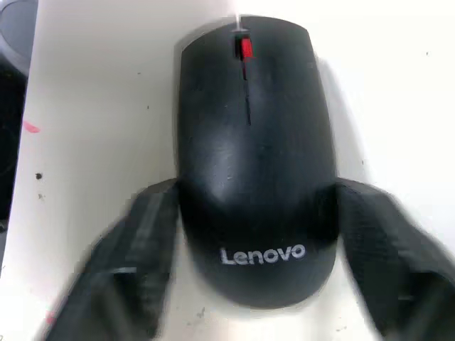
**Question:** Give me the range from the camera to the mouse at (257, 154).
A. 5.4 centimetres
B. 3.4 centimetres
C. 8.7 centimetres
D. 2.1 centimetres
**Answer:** C

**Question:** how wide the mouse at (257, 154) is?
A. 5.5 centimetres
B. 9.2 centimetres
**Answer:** A

